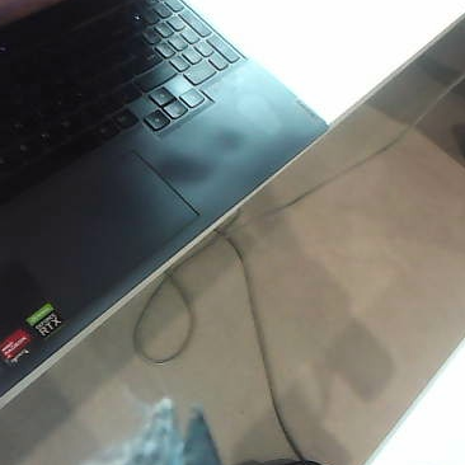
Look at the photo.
| the laptop at <38, 122> observed depth (m) | 0.447 |
| the laptop at <38, 122> lateral offset from jaws (m) | left: 0.145 |
